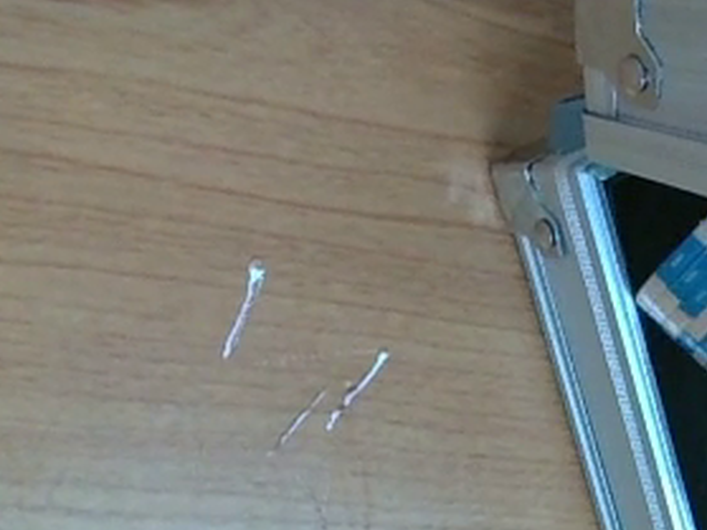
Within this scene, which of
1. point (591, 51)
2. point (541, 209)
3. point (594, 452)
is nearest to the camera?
point (591, 51)

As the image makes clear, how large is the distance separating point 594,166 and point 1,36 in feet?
0.34

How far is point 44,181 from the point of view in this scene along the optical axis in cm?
17.2

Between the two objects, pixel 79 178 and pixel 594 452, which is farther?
pixel 594 452

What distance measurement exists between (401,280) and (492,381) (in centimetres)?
3.2

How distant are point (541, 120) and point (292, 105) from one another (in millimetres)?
54

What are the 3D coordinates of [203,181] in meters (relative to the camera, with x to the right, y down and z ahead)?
(-0.028, -0.015, 0.183)

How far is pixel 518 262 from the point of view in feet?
0.69

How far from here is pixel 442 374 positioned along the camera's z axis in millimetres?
209

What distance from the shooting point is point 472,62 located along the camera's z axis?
20.2cm

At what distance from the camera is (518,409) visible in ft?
0.71

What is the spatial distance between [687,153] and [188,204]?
0.09 meters

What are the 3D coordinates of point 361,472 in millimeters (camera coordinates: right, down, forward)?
(1, 43, 204)

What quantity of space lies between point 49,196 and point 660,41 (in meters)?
0.10

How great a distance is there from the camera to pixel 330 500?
0.20 metres

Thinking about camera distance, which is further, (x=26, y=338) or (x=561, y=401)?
(x=561, y=401)

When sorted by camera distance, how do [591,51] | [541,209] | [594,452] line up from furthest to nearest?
1. [594,452]
2. [541,209]
3. [591,51]

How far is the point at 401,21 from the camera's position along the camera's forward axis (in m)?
0.19

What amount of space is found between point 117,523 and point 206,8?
0.320 ft

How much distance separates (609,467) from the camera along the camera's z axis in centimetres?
21.0

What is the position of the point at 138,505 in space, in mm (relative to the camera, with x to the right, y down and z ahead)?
(-41, 46, 186)

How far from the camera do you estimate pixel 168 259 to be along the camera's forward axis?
0.18 meters

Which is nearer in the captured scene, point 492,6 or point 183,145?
point 183,145
